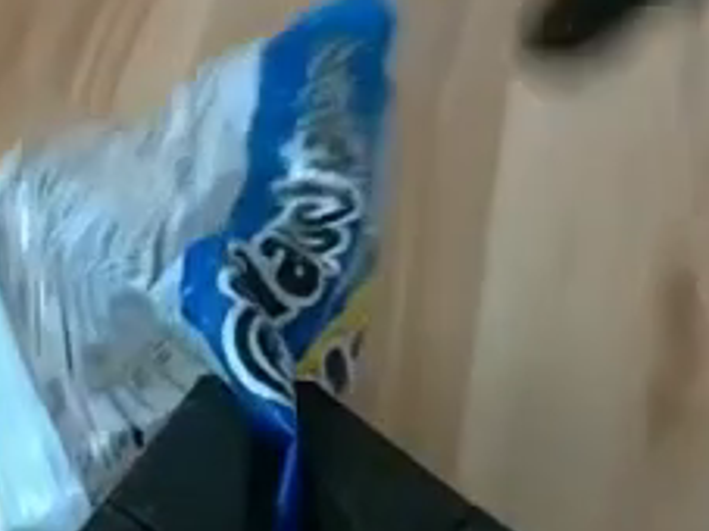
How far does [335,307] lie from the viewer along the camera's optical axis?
117 millimetres

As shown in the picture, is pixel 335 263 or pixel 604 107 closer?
pixel 335 263

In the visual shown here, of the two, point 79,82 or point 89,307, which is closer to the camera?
point 89,307

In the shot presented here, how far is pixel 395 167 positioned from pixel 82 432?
16.8cm

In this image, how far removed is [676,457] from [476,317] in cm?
5.5

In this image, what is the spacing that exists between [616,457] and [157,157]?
15.4 centimetres

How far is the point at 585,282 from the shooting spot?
0.876 feet

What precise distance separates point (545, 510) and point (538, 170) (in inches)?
3.58

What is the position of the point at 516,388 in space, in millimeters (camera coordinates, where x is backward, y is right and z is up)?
(-249, 37, -29)

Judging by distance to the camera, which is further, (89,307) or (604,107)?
(604,107)

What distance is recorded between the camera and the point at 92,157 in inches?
5.35

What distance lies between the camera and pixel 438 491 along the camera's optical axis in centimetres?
7.9

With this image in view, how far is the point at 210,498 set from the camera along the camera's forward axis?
0.246 ft

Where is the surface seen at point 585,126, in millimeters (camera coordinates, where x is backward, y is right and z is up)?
(-290, 61, 38)

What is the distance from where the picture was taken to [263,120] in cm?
13.3

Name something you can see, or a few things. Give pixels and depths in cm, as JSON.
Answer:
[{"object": "blue noodle packet", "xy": [114, 385], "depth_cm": 11.4}]

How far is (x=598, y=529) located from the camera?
23.8 centimetres

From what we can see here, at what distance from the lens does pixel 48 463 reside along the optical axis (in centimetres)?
11.3
